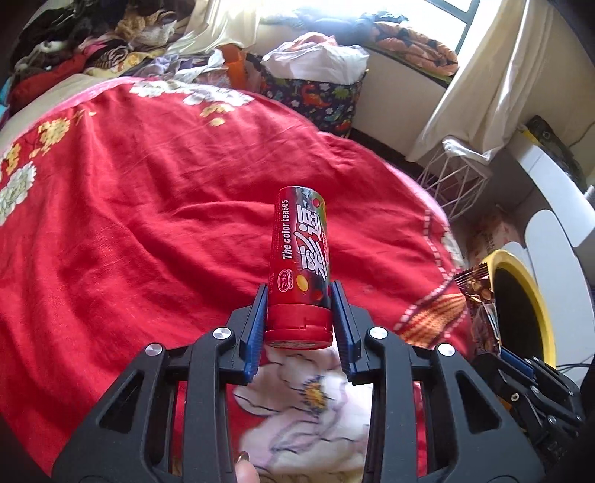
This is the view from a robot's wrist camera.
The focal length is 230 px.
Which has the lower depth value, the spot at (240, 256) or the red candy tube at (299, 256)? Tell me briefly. I'd say the red candy tube at (299, 256).
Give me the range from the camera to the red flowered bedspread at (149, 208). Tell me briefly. It's roughly 15.0 centimetres from the lens.
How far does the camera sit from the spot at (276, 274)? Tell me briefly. About 10.9 centimetres from the camera.
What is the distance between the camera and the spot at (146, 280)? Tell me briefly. Approximately 11.6 centimetres.
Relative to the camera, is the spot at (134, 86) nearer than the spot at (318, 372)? no
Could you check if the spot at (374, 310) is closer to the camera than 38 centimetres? yes
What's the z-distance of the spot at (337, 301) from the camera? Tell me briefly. Close to 9.9 centimetres.
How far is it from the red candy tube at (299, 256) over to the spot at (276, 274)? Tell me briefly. Best guess: 1.4 centimetres.
